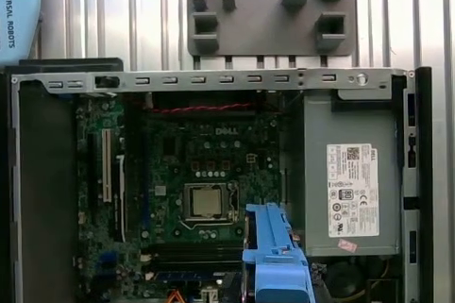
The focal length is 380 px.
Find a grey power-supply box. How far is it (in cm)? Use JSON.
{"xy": [350, 185], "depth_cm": 31.2}
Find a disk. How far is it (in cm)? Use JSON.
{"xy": [275, 265], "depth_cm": 13.7}
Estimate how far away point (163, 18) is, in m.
0.461
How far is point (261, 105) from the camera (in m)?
0.438
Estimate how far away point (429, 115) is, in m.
0.300
